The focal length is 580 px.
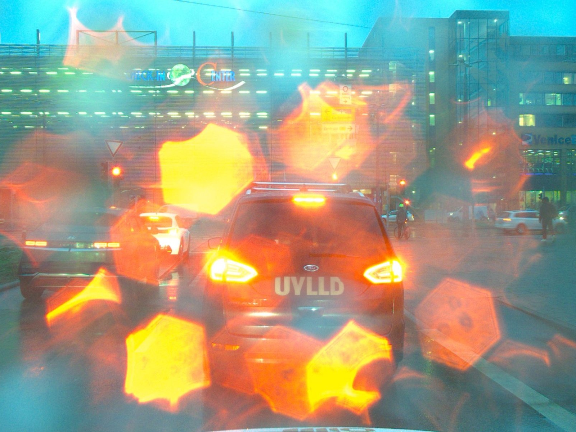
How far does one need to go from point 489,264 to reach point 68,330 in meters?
10.4

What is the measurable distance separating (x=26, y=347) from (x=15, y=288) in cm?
240

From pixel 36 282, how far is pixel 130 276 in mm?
1485

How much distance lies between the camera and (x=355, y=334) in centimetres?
472

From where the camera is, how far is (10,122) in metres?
80.2

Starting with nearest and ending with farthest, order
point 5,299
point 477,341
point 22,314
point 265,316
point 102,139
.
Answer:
point 265,316, point 477,341, point 22,314, point 5,299, point 102,139

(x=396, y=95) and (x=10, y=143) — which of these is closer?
(x=396, y=95)

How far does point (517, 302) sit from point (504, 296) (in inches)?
29.8

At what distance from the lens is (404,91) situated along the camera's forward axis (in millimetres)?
26566

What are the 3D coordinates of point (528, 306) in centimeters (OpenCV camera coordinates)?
(385, 139, 925)

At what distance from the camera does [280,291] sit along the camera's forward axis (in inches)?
184

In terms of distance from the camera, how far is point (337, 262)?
185 inches

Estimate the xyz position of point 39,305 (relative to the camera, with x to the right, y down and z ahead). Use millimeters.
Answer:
(-4036, 1382, 9546)

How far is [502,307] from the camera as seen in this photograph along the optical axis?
9323 mm

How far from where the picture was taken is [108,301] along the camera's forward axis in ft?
32.4

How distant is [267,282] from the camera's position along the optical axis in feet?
15.3

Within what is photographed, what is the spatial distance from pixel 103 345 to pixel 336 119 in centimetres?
1928

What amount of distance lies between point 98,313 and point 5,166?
7953cm

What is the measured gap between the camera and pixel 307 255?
4.72 meters

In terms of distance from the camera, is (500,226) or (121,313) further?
(500,226)

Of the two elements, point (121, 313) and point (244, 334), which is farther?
point (121, 313)

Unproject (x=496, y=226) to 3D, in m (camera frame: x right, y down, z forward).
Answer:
(13.67, 0.68, 37.88)

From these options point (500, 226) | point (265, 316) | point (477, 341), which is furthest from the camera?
point (500, 226)
